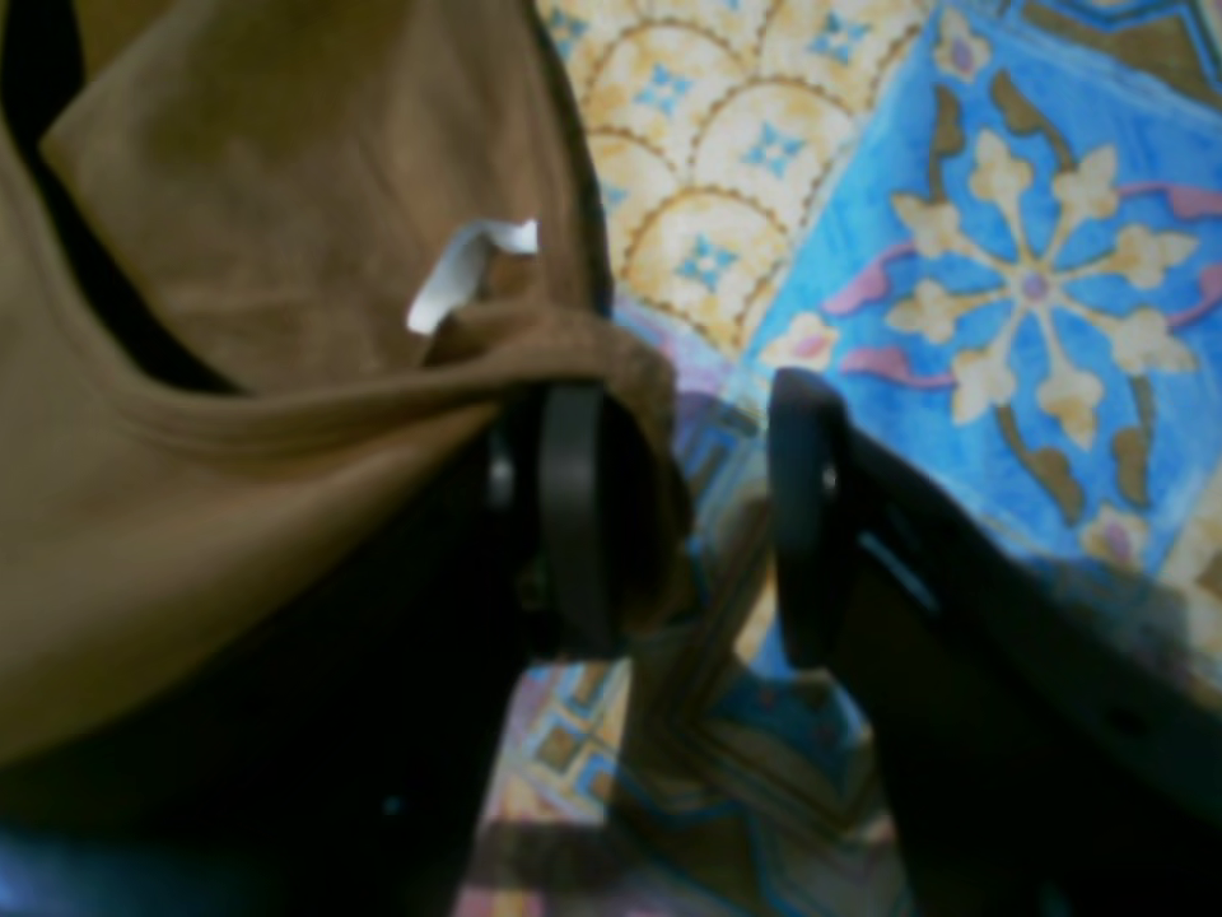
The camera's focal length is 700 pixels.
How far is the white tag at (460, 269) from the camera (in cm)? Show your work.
Actual size ≈ 2.8 cm
Opposite edges: (406, 315), (518, 223)
Apparent size = sqrt((518 - 406)^2 + (315 - 223)^2) = 145 px
Depth = focal length * actual size / apparent size = 700 * 2.8 / 145 = 13.5 cm
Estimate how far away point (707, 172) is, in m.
0.151
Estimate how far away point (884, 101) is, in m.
0.149
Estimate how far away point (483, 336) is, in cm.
13.0
